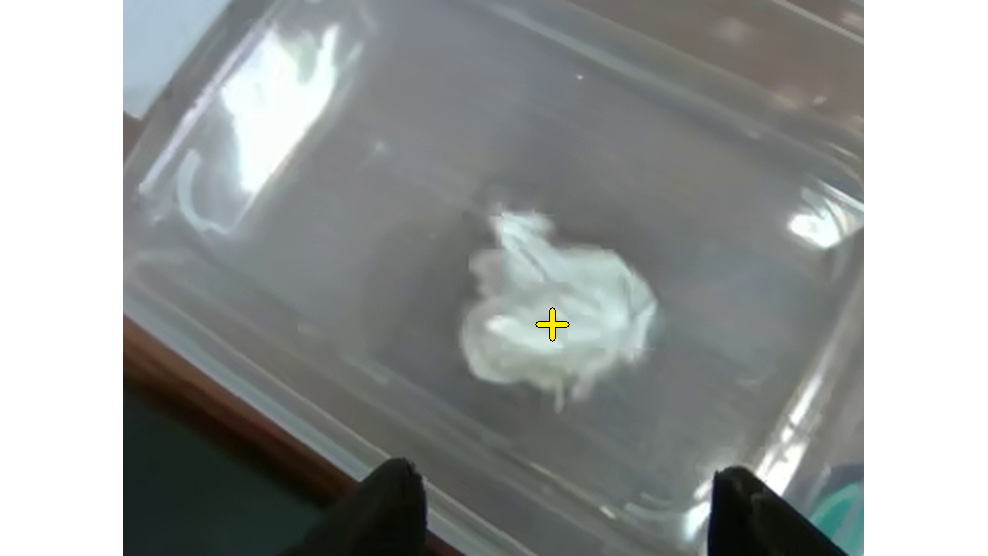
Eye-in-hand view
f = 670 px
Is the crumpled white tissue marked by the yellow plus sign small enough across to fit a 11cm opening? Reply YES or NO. YES
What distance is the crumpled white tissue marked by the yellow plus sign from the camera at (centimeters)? roughly 25.4cm
